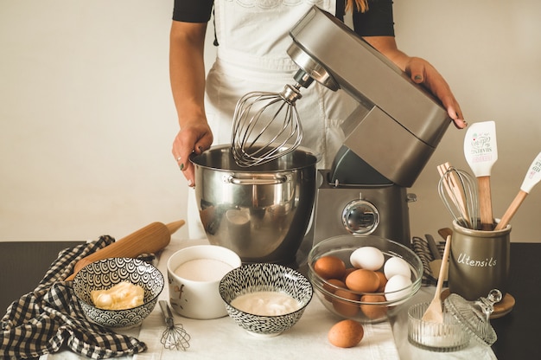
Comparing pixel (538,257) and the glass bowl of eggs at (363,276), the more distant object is pixel (538,257).
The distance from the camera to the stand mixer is 155 centimeters.
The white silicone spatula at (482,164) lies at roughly 151 centimeters from the camera.
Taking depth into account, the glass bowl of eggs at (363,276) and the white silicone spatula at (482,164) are 28 centimeters apart.
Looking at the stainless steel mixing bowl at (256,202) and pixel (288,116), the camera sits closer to the stainless steel mixing bowl at (256,202).
